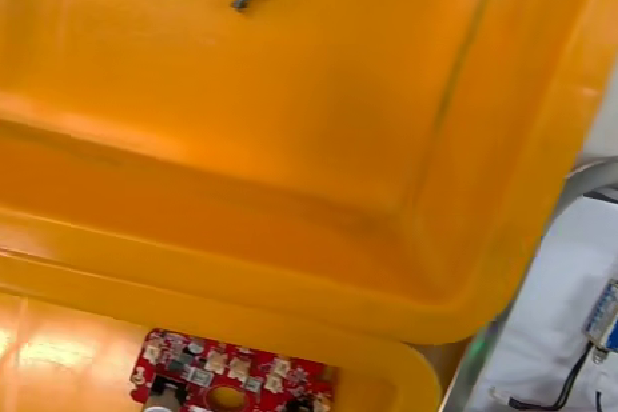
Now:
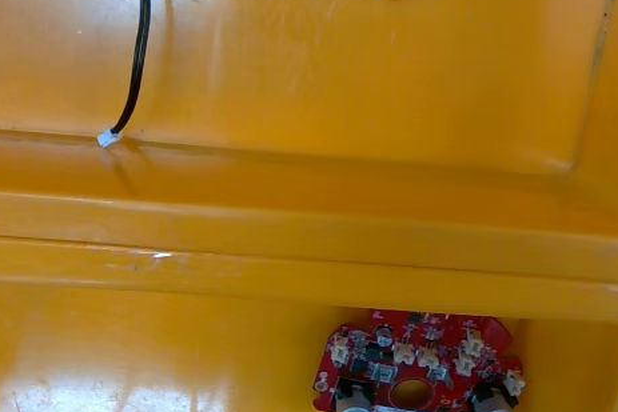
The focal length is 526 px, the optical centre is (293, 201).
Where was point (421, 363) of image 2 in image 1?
[230, 374]
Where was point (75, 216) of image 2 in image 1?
out of view
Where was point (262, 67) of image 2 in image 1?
[105, 59]
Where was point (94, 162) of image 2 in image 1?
out of view
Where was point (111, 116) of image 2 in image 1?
out of view
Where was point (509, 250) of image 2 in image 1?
[278, 287]
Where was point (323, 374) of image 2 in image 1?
[140, 368]
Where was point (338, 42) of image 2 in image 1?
[184, 47]
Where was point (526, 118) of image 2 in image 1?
[366, 154]
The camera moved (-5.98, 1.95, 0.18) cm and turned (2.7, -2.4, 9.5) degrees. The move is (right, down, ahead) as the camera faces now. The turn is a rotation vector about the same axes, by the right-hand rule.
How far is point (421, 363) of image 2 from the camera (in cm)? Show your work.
Same point in image 1: (230, 374)
Lens distortion: small
Corrected for the turn = (230, 374) rotated by (-2.7, 2.4, -9.5) degrees = (283, 408)
Shift in x = 283 - 421 = -138 px
Pixels from centre = 283 - 293 = -10 px
Depth = (focal length × move right - pixels from centre × move ahead) / shift = (526 × (-5.98) - (-10) × 0.18) / (-138) = (-3145.48 - (-1.8)) / (-138) = -3143.68 / (-138) = 22.8 cm
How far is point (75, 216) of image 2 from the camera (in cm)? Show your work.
Same point in image 1: out of view, so can't triangulate
Depth by eye ≈ 15.7 cm
